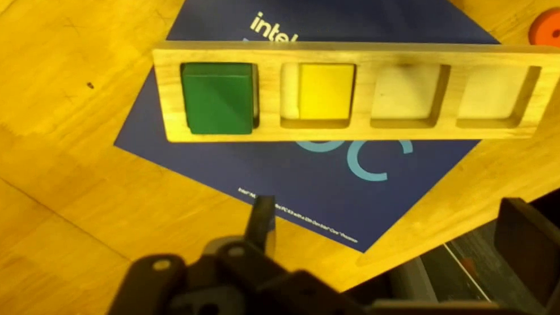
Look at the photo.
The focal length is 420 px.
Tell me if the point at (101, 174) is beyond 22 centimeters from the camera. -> yep
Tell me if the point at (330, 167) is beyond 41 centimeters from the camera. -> nope
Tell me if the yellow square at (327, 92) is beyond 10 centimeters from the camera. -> yep
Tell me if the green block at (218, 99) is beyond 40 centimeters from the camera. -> nope
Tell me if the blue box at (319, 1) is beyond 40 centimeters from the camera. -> nope
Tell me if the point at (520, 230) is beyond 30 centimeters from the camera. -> nope
